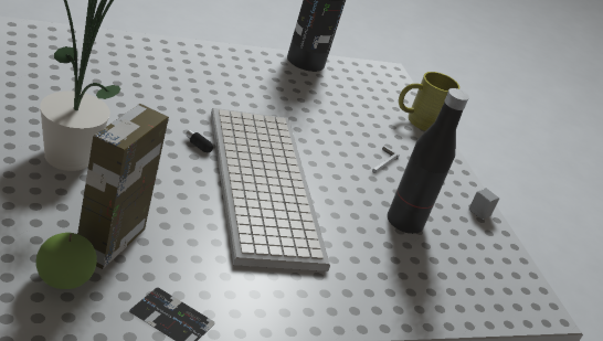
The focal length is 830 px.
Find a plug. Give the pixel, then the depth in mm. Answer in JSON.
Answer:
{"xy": [200, 141], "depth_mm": 1266}

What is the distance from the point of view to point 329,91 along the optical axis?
1.536m

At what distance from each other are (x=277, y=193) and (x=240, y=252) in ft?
0.485

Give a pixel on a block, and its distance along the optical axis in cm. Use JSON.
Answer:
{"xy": [484, 203], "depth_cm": 130.8}

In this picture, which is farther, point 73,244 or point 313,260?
point 313,260

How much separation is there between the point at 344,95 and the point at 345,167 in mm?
237

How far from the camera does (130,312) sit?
3.209 feet

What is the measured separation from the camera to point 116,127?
3.129ft

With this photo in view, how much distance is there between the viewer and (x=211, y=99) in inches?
55.19

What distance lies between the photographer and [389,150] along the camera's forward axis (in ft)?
4.615

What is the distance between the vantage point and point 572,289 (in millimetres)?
2296

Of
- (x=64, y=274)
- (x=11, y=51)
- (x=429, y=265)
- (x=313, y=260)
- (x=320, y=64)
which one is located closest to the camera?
(x=64, y=274)

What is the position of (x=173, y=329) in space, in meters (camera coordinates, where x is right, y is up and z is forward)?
(-0.146, -0.182, 0.973)

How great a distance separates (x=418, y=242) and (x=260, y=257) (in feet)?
0.872

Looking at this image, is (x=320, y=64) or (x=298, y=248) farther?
(x=320, y=64)

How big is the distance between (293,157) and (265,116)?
0.112m

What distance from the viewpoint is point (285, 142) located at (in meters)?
1.323

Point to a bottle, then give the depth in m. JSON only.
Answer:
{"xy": [427, 168], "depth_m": 1.175}

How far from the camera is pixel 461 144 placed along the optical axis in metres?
2.804

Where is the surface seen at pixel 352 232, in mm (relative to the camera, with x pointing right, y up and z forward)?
(75, -90, 1208)
